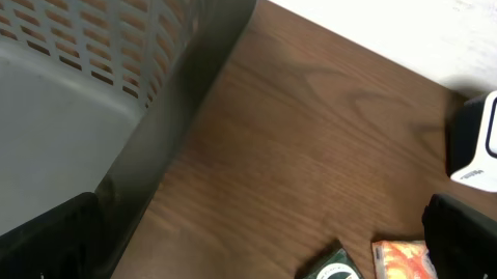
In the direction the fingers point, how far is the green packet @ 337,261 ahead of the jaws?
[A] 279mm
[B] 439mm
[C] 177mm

C

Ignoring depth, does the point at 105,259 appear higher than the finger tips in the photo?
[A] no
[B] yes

A

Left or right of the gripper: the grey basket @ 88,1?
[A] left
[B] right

A

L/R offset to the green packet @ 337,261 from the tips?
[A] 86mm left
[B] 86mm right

B

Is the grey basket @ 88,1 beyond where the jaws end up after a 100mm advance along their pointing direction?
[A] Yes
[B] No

A

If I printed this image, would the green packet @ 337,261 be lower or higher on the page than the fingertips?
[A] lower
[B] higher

A

